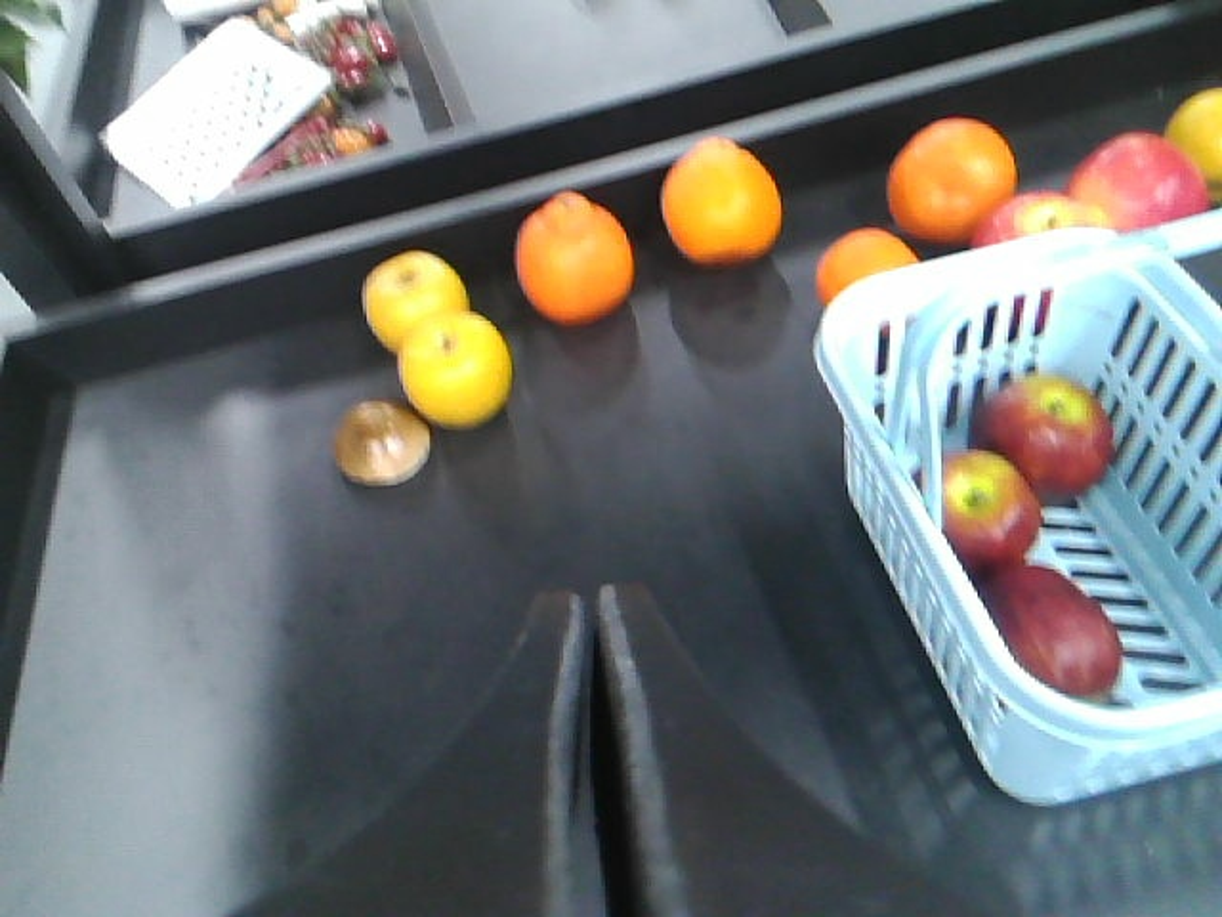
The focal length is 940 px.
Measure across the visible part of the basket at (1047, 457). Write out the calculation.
Actual span ≈ 28.2 cm
Opposite edges: (996, 246), (1128, 784)
Span in the image = √((1128 - 996)² + (784 - 246)²) = 554 px
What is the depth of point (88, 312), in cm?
75.8
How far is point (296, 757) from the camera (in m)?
0.560
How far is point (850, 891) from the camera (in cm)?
6.1
